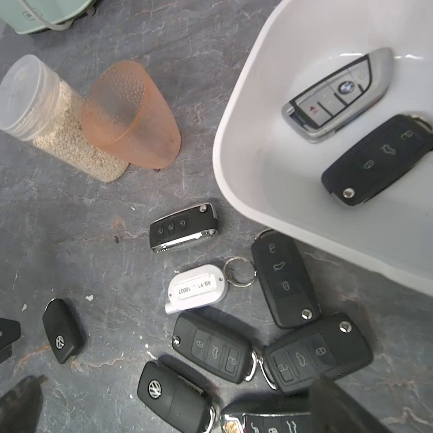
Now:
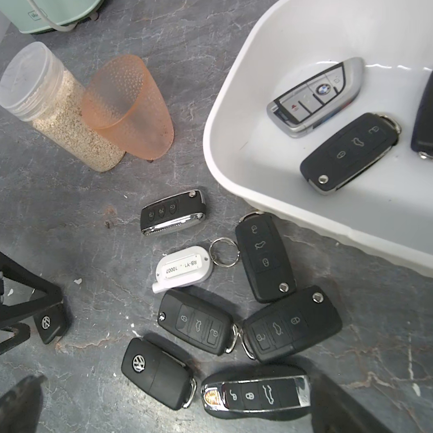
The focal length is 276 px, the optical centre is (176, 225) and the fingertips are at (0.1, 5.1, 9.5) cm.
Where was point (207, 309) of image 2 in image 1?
[223, 334]
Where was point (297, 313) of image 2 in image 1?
[322, 343]
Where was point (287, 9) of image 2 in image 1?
out of view
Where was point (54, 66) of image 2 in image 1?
[49, 80]
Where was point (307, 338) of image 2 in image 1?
[335, 371]
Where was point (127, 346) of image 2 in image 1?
[142, 369]
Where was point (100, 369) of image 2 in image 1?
[116, 390]
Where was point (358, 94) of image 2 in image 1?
[387, 91]
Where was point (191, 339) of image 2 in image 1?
[207, 366]
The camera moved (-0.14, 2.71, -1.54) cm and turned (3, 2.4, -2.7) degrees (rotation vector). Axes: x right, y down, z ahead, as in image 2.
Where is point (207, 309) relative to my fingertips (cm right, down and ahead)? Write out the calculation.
In image 1: (223, 334)
Lens distortion: small
Corrected for the turn = (223, 334) rotated by (-3, -2.4, 2.7) degrees = (207, 352)
Shift in y = 352 - 309 = 43 px
Pixels from centre = 352 - 225 = 127 px
Depth = (focal length * move down - pixels from centre * move ahead) / shift = (276 * 2.71 - 127 * (-1.54)) / 43 = (747.96 - (-195.58)) / 43 = 943.54 / 43 = 21.9 cm
Right of the camera ≈ 2.4 cm
Down from the camera ≈ 6.2 cm
From the fingertips = (right, down, depth) - fingertips = (2.4, 6.2, 21.9) - (0.1, 5.1, 9.5) = (2.3, 1.1, 12.4) cm
If I closed now, would that point be between the fingertips? no
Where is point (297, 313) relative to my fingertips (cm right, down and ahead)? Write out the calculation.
In image 1: (322, 343)
Lens distortion: small
Corrected for the turn = (322, 343) rotated by (-3, -2.4, 2.7) degrees = (305, 364)
Shift in y = 364 - 313 = 51 px
Pixels from centre = 364 - 225 = 139 px
Depth = (focal length * move down - pixels from centre * move ahead) / shift = (276 * 2.71 - 139 * (-1.54)) / 51 = (747.96 - (-214.06)) / 51 = 962.02 / 51 = 18.9 cm
Right of the camera ≈ 8.3 cm
Down from the camera ≈ 5.6 cm
From the fingertips = (right, down, depth) - fingertips = (8.3, 5.6, 18.9) - (0.1, 5.1, 9.5) = (8.2, 0.5, 9.4) cm
If I closed now, would that point be between the fingertips? no
